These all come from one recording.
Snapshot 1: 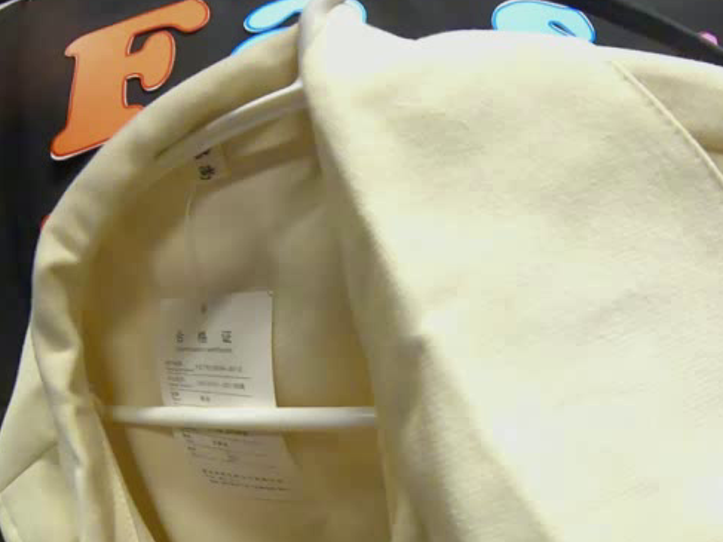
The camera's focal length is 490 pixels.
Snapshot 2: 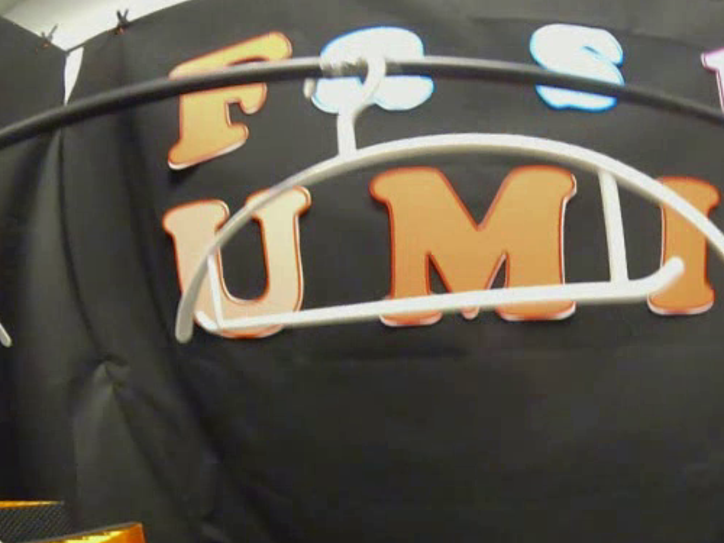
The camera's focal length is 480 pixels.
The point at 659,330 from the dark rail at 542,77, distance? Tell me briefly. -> Around 0.777 m, point to point.
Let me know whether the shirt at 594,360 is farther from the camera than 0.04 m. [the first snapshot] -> yes
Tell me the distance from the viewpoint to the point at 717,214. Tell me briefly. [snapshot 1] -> Close to 0.070 m.
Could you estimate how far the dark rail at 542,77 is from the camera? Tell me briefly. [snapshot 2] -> About 0.286 m.
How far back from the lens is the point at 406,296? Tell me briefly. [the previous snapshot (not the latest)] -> Maybe 0.074 m.
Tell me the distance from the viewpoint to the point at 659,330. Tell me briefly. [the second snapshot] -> 0.814 m.
